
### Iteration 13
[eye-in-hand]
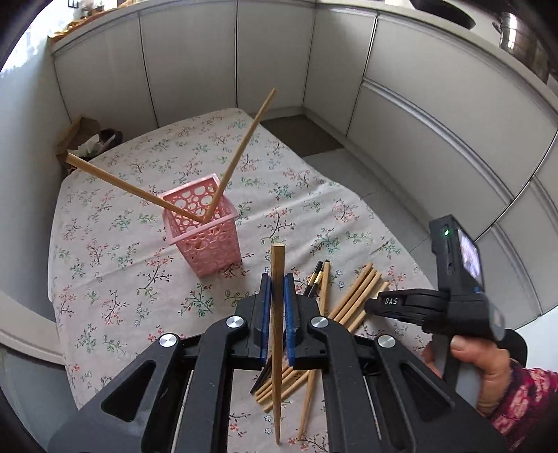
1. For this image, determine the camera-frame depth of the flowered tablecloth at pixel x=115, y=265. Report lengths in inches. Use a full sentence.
The flowered tablecloth at pixel x=115, y=265 sits 10.3 inches from the camera.

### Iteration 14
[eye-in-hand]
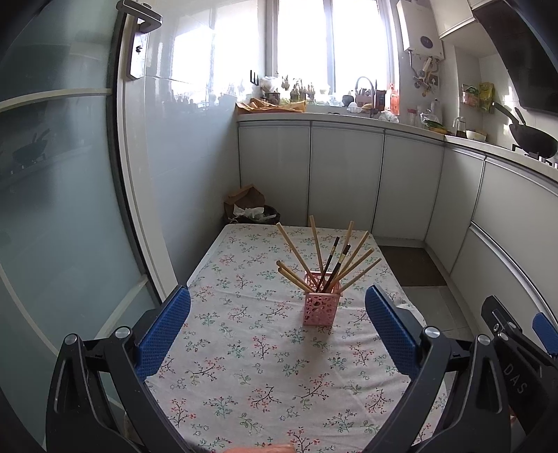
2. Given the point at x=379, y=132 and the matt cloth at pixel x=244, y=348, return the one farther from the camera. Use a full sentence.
Looking at the point at x=379, y=132 and the matt cloth at pixel x=244, y=348, the one further back is the point at x=379, y=132.
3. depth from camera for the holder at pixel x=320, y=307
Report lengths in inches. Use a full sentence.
In camera coordinates, the holder at pixel x=320, y=307 has a depth of 15.9 inches.
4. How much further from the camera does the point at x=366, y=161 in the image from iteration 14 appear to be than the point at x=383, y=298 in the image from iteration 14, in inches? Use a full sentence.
From the camera, the point at x=366, y=161 in the image from iteration 14 is more distant than the point at x=383, y=298 in the image from iteration 14 by 37.3 inches.
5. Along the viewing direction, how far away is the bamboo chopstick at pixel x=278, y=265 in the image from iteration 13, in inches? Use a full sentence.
The range from the camera to the bamboo chopstick at pixel x=278, y=265 in the image from iteration 13 is 4.6 inches.
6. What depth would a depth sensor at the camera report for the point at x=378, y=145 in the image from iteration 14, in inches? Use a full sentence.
The estimated depth of the point at x=378, y=145 in the image from iteration 14 from the camera is 38.7 inches.
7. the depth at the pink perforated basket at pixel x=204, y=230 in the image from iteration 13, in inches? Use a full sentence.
The image puts the pink perforated basket at pixel x=204, y=230 in the image from iteration 13 at a depth of 7.9 inches.
